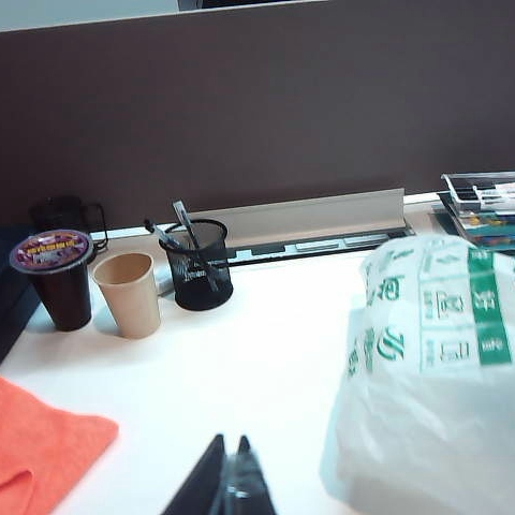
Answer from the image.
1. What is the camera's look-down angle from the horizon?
Approximately 32°
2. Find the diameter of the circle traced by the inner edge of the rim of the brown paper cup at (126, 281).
Approximately 6.6 cm
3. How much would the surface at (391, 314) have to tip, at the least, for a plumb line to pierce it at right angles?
Approximately 16°
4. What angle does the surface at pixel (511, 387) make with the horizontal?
Approximately 31°
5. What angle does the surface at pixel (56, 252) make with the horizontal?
Approximately 9°
